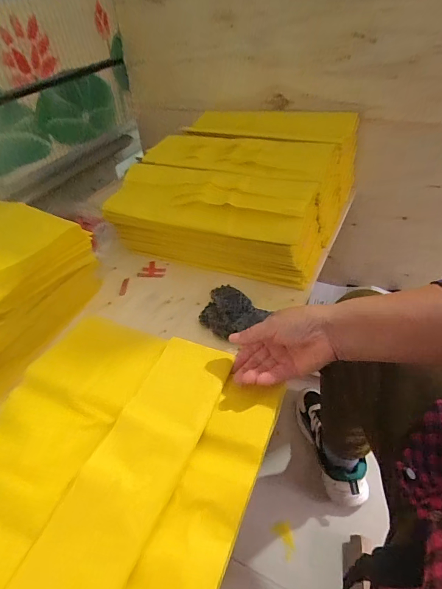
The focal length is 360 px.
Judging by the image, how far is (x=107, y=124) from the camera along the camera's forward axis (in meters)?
0.990

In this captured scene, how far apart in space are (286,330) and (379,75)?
26.17 inches

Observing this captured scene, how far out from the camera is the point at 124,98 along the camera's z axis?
1.010 metres

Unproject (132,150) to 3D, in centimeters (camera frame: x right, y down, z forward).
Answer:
(-27.4, -44.5, 110.3)

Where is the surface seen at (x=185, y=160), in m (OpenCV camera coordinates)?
(-0.069, -0.260, 0.692)

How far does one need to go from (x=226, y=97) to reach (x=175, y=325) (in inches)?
30.06

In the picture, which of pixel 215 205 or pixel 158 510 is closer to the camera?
pixel 158 510

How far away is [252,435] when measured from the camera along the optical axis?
1.184ft

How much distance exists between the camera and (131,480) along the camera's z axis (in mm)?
323

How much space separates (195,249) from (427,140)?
555 millimetres

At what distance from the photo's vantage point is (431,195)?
815mm

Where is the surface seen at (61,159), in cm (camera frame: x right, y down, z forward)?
(-37.2, -31.7, 83.3)

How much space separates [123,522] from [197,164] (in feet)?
1.907

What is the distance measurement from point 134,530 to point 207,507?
6.4cm

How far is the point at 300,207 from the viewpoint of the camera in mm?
537

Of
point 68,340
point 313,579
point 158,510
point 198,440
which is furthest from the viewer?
point 313,579

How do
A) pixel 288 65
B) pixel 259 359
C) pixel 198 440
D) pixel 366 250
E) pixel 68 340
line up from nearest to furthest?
pixel 198 440, pixel 259 359, pixel 68 340, pixel 288 65, pixel 366 250

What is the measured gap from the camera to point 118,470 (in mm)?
327

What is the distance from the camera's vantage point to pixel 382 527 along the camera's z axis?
684mm

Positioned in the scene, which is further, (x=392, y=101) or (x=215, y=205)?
(x=392, y=101)

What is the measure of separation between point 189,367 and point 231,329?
0.133 m

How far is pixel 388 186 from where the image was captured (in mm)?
835

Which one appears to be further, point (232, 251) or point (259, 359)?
point (232, 251)
